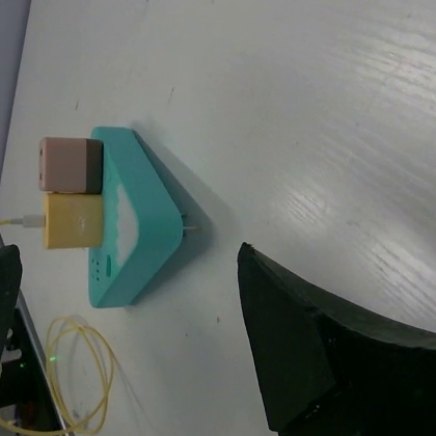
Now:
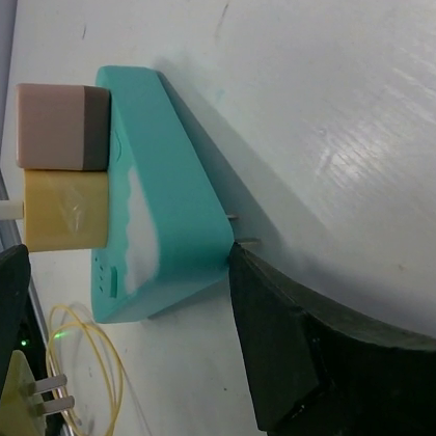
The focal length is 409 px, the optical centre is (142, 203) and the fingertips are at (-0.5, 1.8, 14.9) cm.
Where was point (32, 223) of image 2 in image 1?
[52, 228]
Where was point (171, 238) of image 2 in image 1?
[146, 222]
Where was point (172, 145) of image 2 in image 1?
[144, 172]
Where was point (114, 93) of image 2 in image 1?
[105, 143]
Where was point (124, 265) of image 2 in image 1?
[115, 249]
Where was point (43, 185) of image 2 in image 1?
[59, 202]
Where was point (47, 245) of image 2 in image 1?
[61, 244]
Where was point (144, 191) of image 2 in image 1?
[128, 197]
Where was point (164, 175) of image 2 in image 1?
[140, 187]
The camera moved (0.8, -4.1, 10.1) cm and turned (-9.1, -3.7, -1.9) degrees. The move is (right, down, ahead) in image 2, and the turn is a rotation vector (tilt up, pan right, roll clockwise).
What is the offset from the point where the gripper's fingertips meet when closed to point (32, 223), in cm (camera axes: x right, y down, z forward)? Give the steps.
Match in image 1: (52, 228)
Lens distortion: small
Without the rotation = (52, 228) rotated by (9.1, 3.7, 1.9) degrees = (79, 160)
Parallax in y = 160 − 223 = -63 px
Pixels from centre = 160 − 203 = -43 px
Depth = (focal length × move down − pixels from centre × move ahead) / parallax = (409 × (-4.1) − (-43) × 10.1) / (-63) = (-1676.9 − (-434.3)) / (-63) = -1242.6 / (-63) = 19.7 cm
Right of the camera = (x − centre x) × depth / focal length = (32 − 142) × 19.7 / 409 = -5.3 cm
Down from the camera = (y − centre y) × depth / focal length = (223 − 203) × 19.7 / 409 = 1.0 cm
From the fingertips = (right, down, depth) − fingertips = (-5.3, 1.0, 19.7) − (-0.5, 1.8, 14.9) = (-4.8, -0.8, 4.8) cm
Would the fingertips close on that exact spot? no
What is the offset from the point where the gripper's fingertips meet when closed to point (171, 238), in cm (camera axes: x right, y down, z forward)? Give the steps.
Match in image 1: (146, 222)
Lens distortion: small
Without the rotation = (146, 222) rotated by (9.1, 3.7, 1.9) degrees = (173, 157)
Parallax in y = 157 − 238 = -81 px
Pixels from centre = 157 − 203 = -46 px
Depth = (focal length × move down − pixels from centre × move ahead) / parallax = (409 × (-4.1) − (-46) × 10.1) / (-81) = (-1676.9 − (-464.6)) / (-81) = -1212.3 / (-81) = 15.0 cm
Right of the camera = (x − centre x) × depth / focal length = (171 − 142) × 15.0 / 409 = 1.1 cm
Down from the camera = (y − centre y) × depth / focal length = (238 − 203) × 15.0 / 409 = 1.3 cm
From the fingertips = (right, down, depth) − fingertips = (1.1, 1.3, 15.0) − (-0.5, 1.8, 14.9) = (1.6, -0.5, 0.1) cm
Would the fingertips close on that exact spot? maybe
